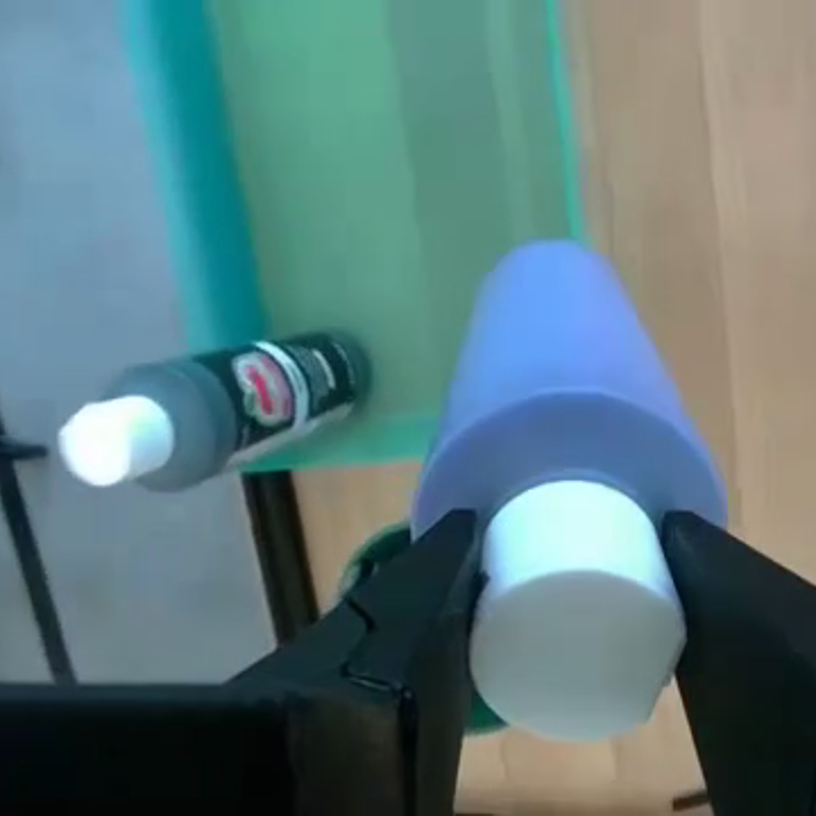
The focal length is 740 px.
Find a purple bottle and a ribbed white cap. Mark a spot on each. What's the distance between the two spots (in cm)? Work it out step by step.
Purple bottle: pixel (570, 454), depth ≈ 10.6 cm
Ribbed white cap: pixel (579, 610), depth ≈ 8.7 cm
Difference across the image ≈ 1.7 cm
Depth difference = 10.6 − 8.7 = 1.9 cm
Straight-line distance = √(difference across the image² + depth difference²) = √(1.7² + 1.9²) = 2.5 cm
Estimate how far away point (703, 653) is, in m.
0.086
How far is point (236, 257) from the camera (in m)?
0.374
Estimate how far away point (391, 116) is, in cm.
35.7
